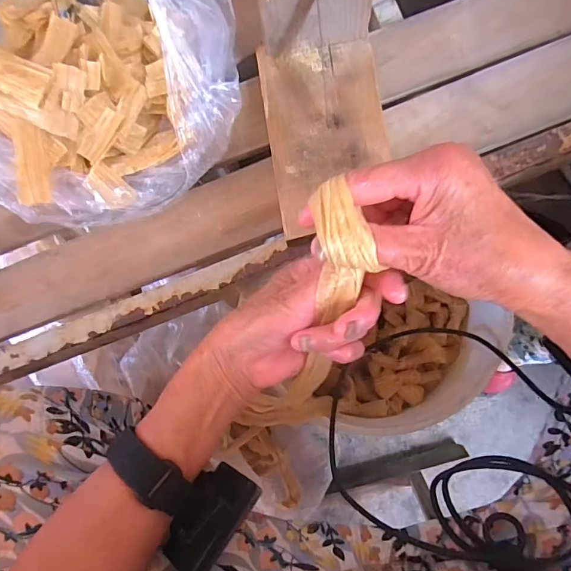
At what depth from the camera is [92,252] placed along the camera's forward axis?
35.8 cm

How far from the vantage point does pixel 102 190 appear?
13.53 inches

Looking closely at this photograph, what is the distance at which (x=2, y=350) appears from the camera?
1.136 feet

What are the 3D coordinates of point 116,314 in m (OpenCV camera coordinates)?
(-0.138, 0.026, 0.343)

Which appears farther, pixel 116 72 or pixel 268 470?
pixel 268 470

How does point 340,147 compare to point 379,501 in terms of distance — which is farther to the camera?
point 379,501

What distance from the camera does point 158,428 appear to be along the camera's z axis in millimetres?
245

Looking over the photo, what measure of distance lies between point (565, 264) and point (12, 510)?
33.8cm

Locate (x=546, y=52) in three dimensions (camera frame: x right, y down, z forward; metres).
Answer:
(0.198, -0.173, 0.364)

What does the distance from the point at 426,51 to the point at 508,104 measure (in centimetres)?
7.8

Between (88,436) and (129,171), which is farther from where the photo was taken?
(129,171)

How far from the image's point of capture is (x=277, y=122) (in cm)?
34.7

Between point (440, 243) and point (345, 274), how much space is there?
5.4cm

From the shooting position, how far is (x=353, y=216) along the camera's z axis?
0.231 m

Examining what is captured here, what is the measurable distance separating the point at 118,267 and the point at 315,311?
18.6cm

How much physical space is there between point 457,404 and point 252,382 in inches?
9.50

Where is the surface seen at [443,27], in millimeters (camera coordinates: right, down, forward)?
(124, -199, 377)

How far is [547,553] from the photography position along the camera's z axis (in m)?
0.271

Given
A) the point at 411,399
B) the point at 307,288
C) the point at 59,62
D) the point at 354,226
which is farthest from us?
the point at 411,399

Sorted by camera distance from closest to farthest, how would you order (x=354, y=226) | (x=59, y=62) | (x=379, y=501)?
1. (x=354, y=226)
2. (x=59, y=62)
3. (x=379, y=501)

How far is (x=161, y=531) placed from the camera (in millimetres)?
235

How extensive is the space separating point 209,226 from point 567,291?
9.80 inches

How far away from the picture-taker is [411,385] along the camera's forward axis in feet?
1.628
